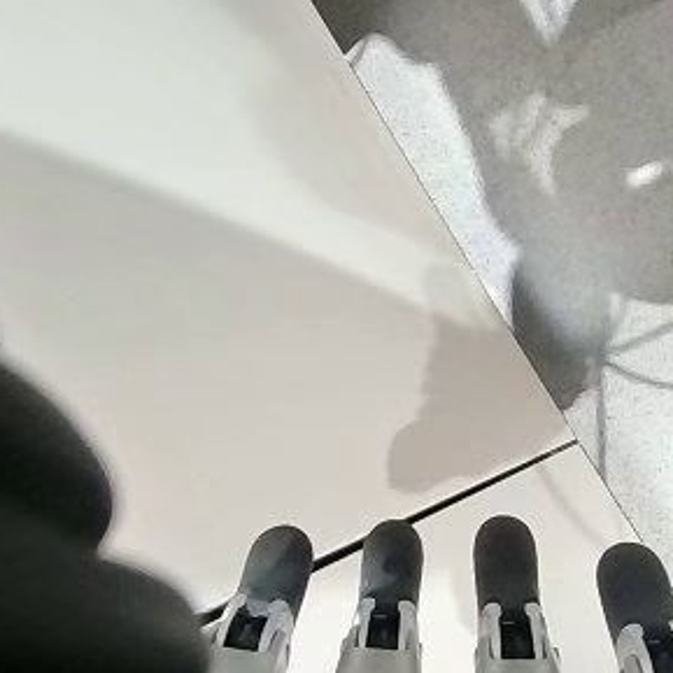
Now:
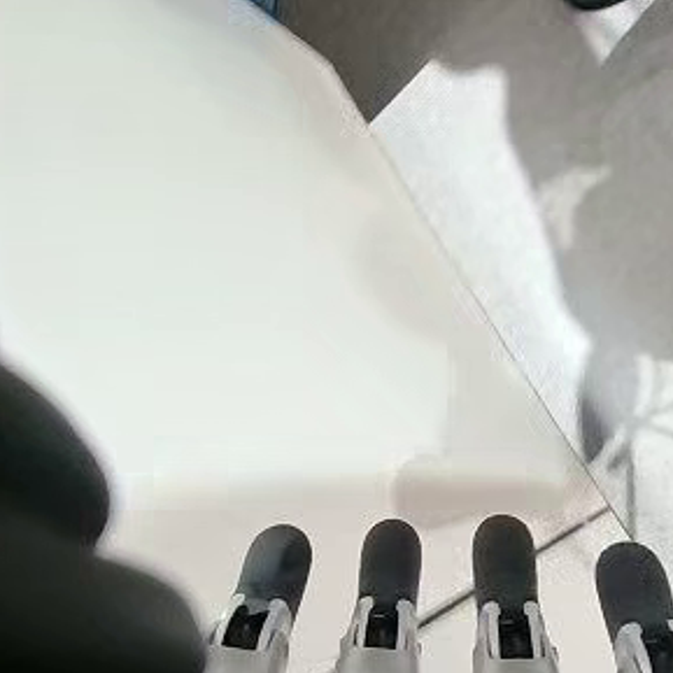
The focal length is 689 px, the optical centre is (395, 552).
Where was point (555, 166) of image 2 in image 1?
[532, 103]
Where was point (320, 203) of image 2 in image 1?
[303, 141]
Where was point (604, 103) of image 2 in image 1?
[581, 38]
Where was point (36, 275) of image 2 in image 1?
[54, 217]
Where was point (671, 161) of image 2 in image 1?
[646, 100]
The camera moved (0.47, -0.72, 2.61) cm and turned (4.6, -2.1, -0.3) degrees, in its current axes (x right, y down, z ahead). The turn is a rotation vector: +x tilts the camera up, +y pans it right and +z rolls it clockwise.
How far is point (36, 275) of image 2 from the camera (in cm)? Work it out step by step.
In image 1: (54, 217)
Lens distortion: small
With the camera's turn undone = (54, 217) rotated by (-4.6, 2.1, 0.3) degrees = (97, 286)
Parallax in x = 97 - 36 = 61 px
Pixels from centre = 97 - 395 = -298 px
Depth = (focal length * move right - pixels from centre * move ahead) / parallax = (689 * 0.47 - (-298) * 2.61) / 61 = (323.83 - (-777.78)) / 61 = 1101.61 / 61 = 18.1 cm
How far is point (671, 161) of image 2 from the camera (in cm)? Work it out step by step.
In image 1: (646, 100)
Lens distortion: small
With the camera's turn undone = (646, 100) rotated by (-4.6, 2.1, 0.3) degrees = (664, 171)
Parallax in y = 171 - 161 = 10 px
Pixels from centre = 171 - 552 = -381 px
Depth = (focal length * move down - pixels from centre * move ahead) / parallax = (689 * (-0.72) - (-381) * 2.61) / 10 = (-496.08 - (-994.41)) / 10 = 498.33 / 10 = 49.8 cm
